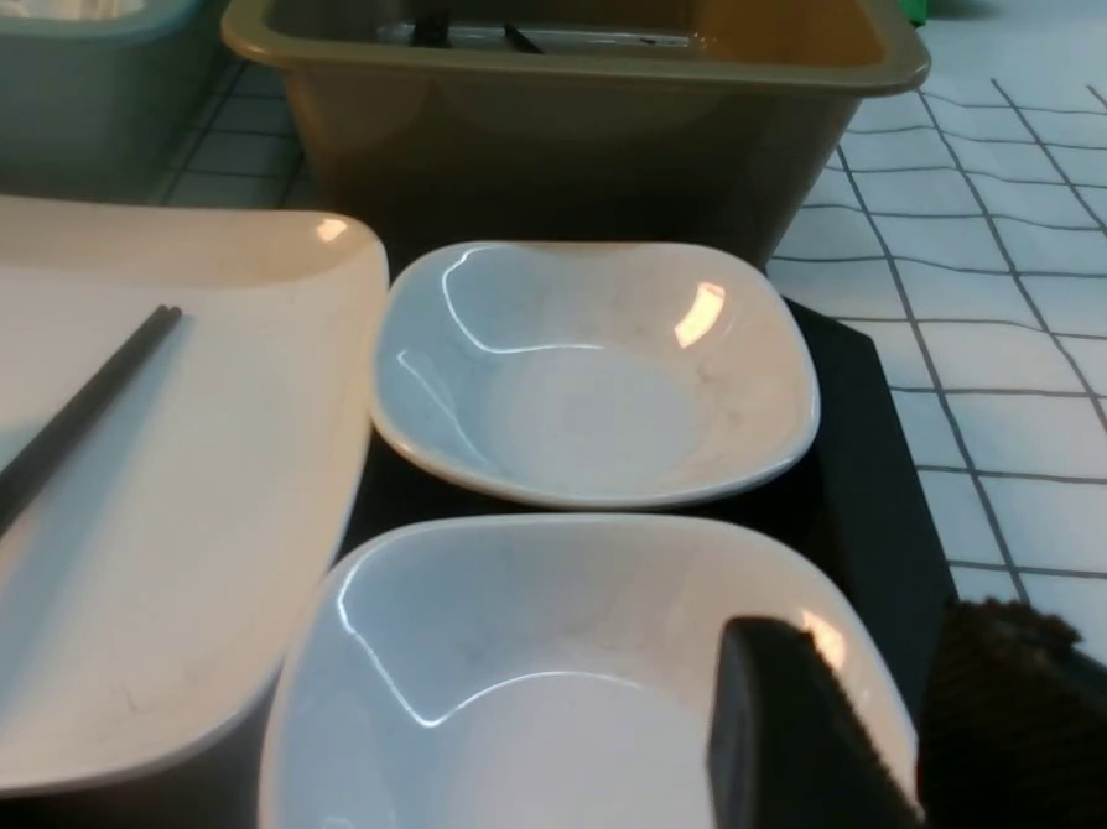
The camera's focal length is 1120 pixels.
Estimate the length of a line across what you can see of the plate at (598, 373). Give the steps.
Real size ≈ 12.8 cm
Opposite edges: (376, 374), (815, 377)
Size in the image = √((815 − 376)² + (377 − 374)²) = 439 px
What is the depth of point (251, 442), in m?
0.342
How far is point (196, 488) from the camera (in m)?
0.328
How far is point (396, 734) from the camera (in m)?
0.271
